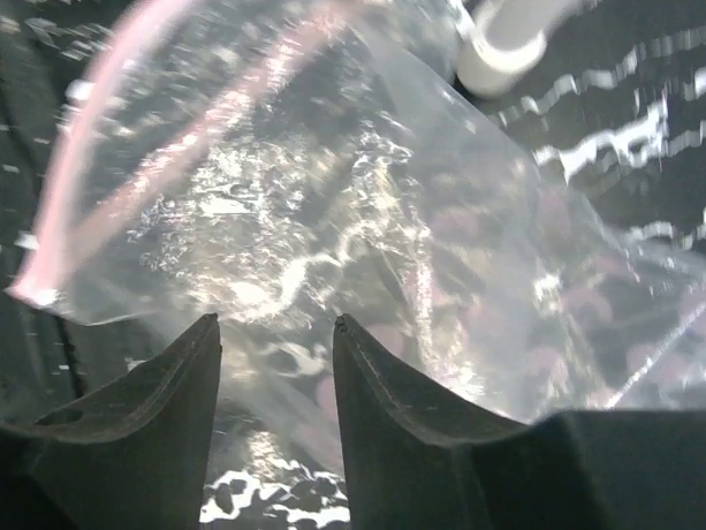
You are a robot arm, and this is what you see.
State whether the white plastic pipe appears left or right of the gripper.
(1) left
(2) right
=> 2
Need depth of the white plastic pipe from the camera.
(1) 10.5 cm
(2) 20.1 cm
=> 2
